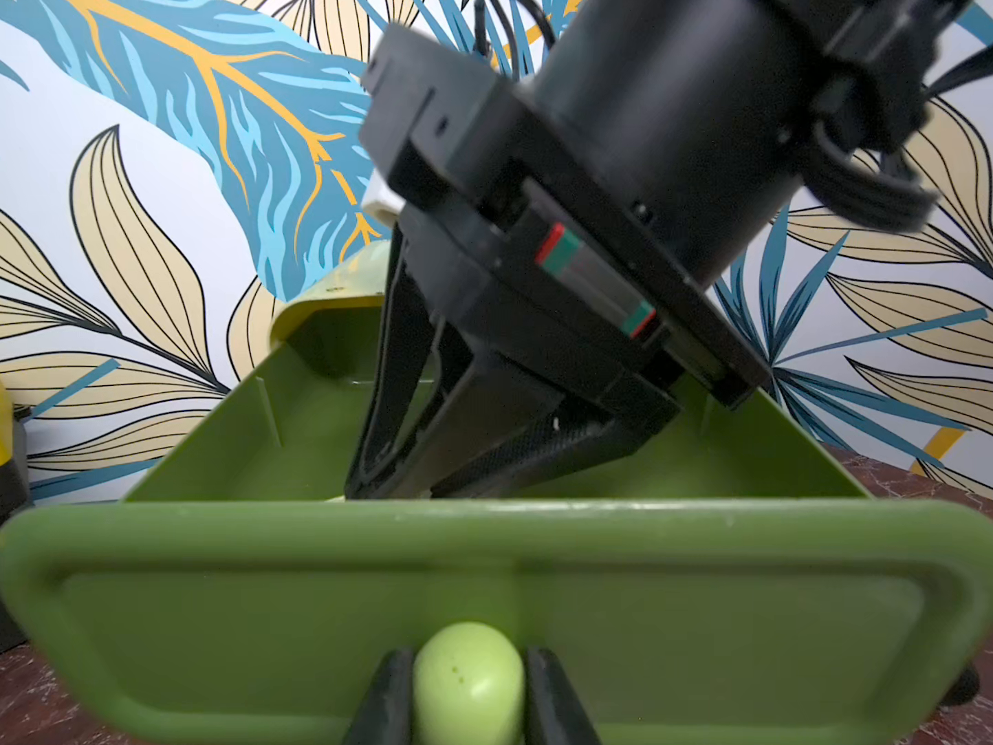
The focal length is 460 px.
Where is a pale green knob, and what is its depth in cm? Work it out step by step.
Position in the image: (468, 711)
Edges: (415, 698), (523, 698)
Size in pixels = 523 - 415 = 108 px
True size ≈ 1.9 cm
Depth = focal length · true size / size in pixels = 460 · 1.9 / 108 = 8.1 cm
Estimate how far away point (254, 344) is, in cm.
53.2
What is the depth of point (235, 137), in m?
0.47
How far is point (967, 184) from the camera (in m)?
0.42
